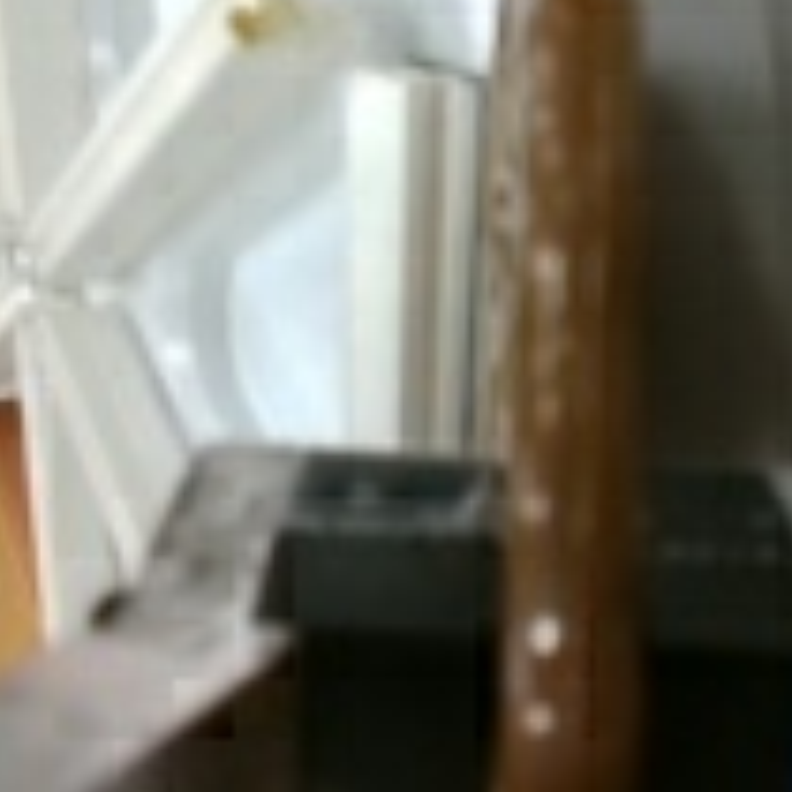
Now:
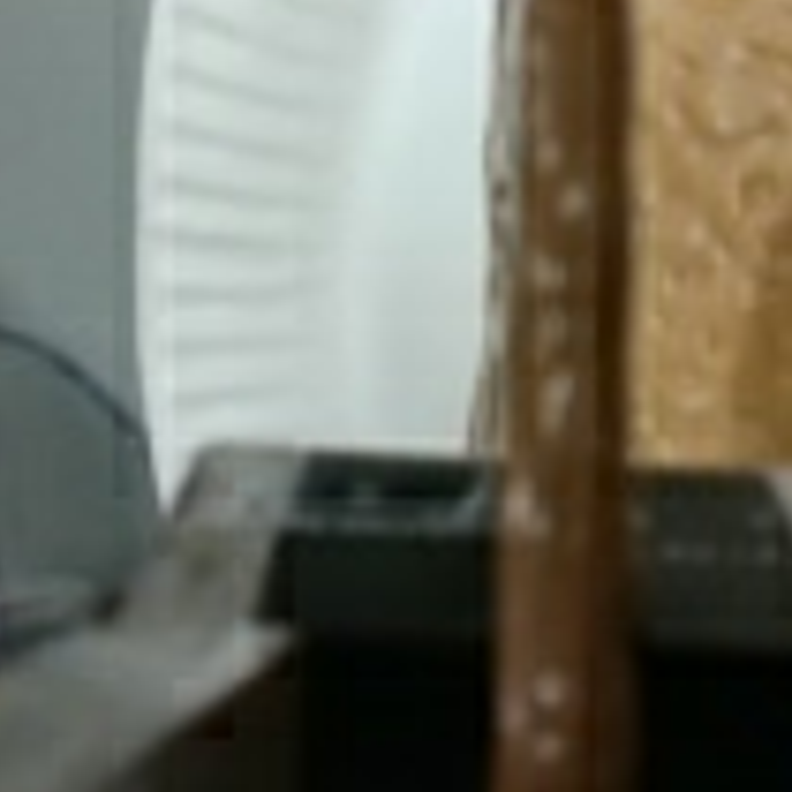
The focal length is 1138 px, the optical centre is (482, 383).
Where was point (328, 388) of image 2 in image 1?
out of view
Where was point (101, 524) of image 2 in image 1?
out of view
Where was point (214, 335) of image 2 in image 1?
out of view
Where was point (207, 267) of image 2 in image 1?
out of view
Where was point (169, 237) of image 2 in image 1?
out of view
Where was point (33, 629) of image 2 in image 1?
out of view
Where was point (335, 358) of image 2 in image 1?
out of view
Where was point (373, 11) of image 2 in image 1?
out of view
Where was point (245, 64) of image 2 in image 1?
out of view
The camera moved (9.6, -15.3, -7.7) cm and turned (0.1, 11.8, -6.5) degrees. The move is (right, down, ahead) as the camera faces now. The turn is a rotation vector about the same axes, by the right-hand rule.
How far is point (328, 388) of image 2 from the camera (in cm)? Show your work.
In image 1: out of view, so can't triangulate
Estimated depth ~ 18.6 cm
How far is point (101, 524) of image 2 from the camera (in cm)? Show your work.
In image 1: out of view, so can't triangulate
Estimated depth ~ 23.9 cm
